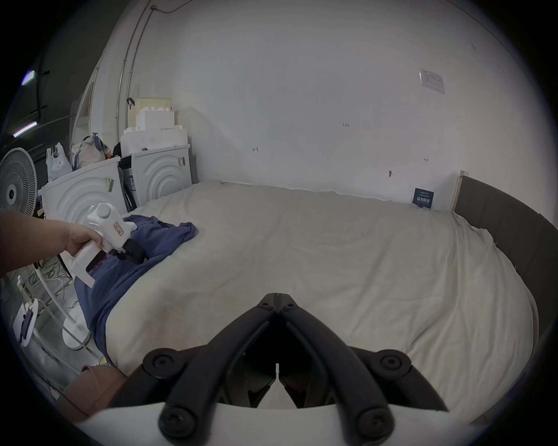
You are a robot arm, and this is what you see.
Question: Next: pixel <244, 296> or pixel <197, 155>, which is closer to the camera?
Answer: Pixel <244, 296>

Question: Looking at this photo, would you say pixel <361, 257> is nearer to the camera than pixel <236, 163>?
Answer: Yep

Question: From this vantage point, how far off is pixel <173, 101>? No need to be exact. Write numbers in words.
Answer: One hundred sixteen centimetres

Question: what is distance of pixel <189, 264> to the camera
No need to be exact. Write numbers in words.
Answer: Thirty-seven centimetres

Question: Depth estimate for pixel <352, 201>, please. No need to be exact. Write numbers in words.
Answer: Eighty-three centimetres

Question: Estimate how far pixel <189, 264> lies from pixel <173, 101> in the physical scene. No need to be exact. Write numbers in words.
Answer: One hundred seventy-nine centimetres

Question: Any idea how far pixel <197, 155> is from pixel <236, 163>? No need to be exact. Write numbers in words.
Answer: Forty-four centimetres

